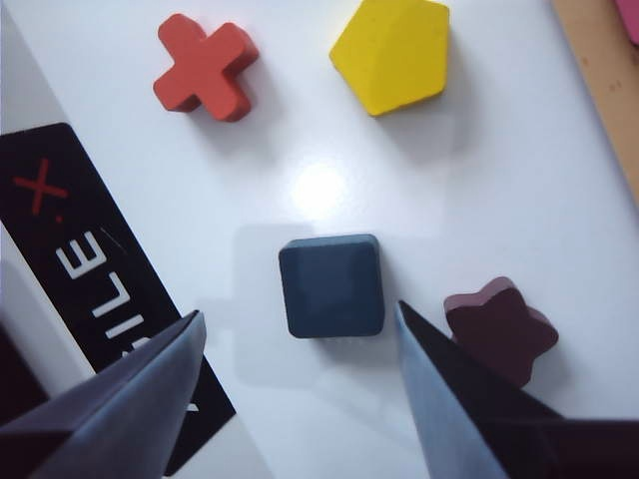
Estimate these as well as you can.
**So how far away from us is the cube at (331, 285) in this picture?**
~0.16 meters

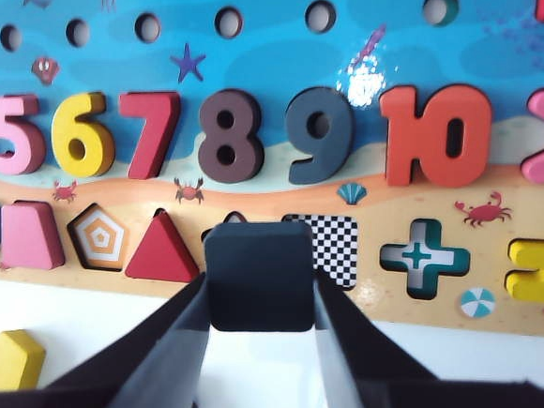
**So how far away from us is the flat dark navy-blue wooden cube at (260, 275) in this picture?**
~0.11 meters

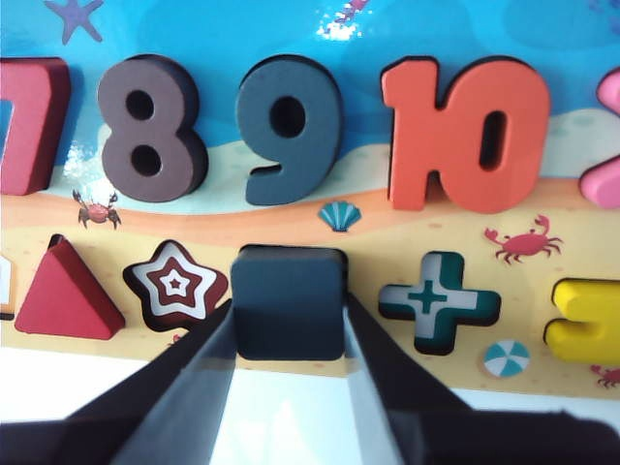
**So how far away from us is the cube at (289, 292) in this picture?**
~0.12 meters

